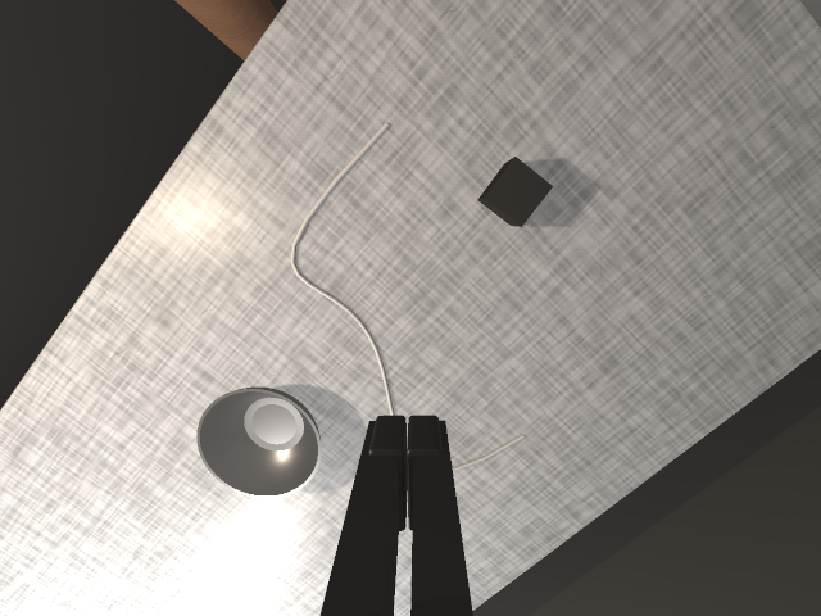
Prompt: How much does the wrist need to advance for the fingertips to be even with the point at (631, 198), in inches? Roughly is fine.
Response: 9 in

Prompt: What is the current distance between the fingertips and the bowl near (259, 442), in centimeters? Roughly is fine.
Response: 33 cm

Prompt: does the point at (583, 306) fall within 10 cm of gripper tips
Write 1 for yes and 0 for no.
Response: 0

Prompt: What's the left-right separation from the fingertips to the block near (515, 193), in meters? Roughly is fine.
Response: Right by 0.08 m

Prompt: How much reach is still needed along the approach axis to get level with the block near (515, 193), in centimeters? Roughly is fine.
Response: 20 cm

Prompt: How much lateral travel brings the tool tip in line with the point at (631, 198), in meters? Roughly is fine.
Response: Right by 0.19 m

